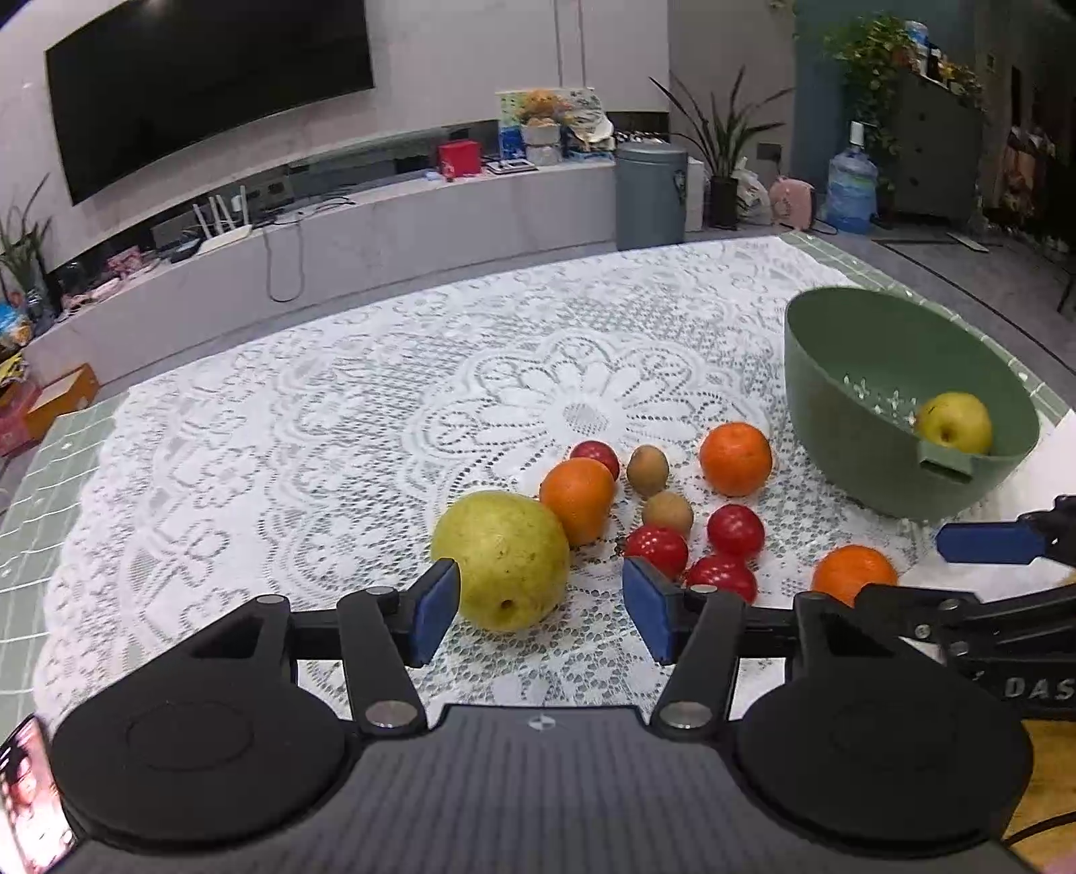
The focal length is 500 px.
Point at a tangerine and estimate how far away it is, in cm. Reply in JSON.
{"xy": [846, 569], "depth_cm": 19.7}
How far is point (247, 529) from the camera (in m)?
0.285
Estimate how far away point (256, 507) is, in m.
0.300
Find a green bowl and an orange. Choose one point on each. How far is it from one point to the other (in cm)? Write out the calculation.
Green bowl: at (865, 356), depth ≈ 33.9 cm
Orange: at (577, 489), depth ≈ 24.6 cm
Difference across the image ≈ 26.2 cm
Depth difference = 33.9 − 24.6 = 9.3 cm
Straight-line distance = √(difference across the image² + depth difference²) = √(26.2² + 9.3²) = 27.8 cm
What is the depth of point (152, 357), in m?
1.400
